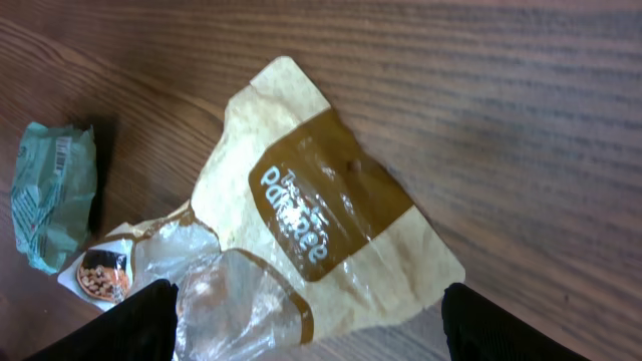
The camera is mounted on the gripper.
Question: How much left-right adjustment before the fingers are lined up with the pale green packet?
a) 20 cm to the right b) 20 cm to the left
Answer: b) 20 cm to the left

Question: Along the approach direction, how far is the pale green packet past the fingertips?
a) 8 cm b) 15 cm
Answer: b) 15 cm

